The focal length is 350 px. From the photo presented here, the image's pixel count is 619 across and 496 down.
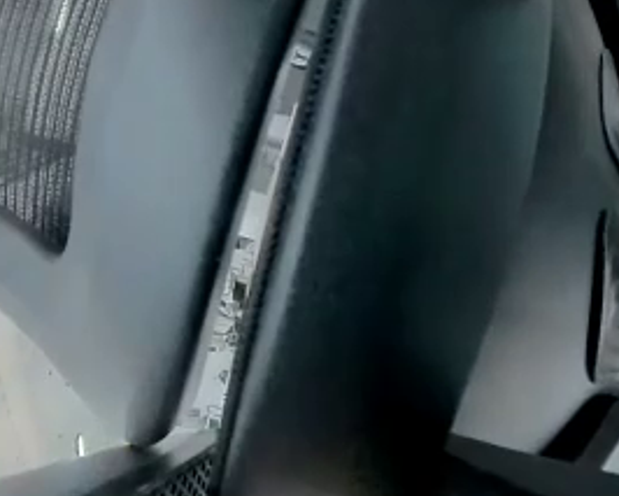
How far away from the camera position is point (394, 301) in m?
0.073

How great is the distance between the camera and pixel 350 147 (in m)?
0.066

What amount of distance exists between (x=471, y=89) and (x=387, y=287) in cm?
5.0

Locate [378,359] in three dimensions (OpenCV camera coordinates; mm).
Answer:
(15, 24, 73)

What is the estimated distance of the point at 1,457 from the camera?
6.789 feet

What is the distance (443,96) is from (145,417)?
120 millimetres

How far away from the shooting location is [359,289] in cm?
7.0

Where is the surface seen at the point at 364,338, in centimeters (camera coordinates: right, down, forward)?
(1.2, 1.9, 7.2)

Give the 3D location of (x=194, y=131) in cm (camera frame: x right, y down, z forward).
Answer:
(-2.8, -2.8, 8.0)

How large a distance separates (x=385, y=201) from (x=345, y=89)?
2.3cm

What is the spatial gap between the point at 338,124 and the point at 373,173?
0.012 m

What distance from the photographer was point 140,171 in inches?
3.34

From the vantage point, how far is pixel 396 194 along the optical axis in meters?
0.071

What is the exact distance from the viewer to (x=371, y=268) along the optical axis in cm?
7.1

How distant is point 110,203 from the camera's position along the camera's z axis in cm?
8.9

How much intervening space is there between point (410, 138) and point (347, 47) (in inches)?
0.88

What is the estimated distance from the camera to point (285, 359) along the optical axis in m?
0.069

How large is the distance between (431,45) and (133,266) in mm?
92
